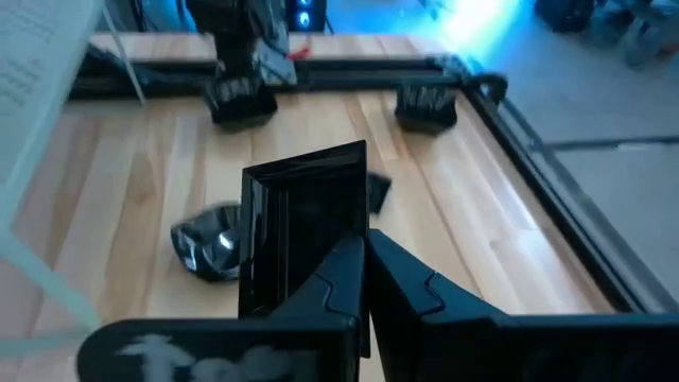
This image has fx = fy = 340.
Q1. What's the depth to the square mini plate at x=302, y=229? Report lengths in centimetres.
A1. Its depth is about 13.0 centimetres.

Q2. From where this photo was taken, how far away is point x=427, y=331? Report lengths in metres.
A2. It's 0.055 metres away.

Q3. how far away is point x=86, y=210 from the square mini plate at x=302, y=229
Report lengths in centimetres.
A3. 34.2 centimetres

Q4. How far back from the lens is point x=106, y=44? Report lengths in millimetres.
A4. Looks like 524 millimetres.

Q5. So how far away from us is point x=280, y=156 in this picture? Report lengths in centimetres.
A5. I'd say 44.2 centimetres.

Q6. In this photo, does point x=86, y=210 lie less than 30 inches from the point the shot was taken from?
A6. yes

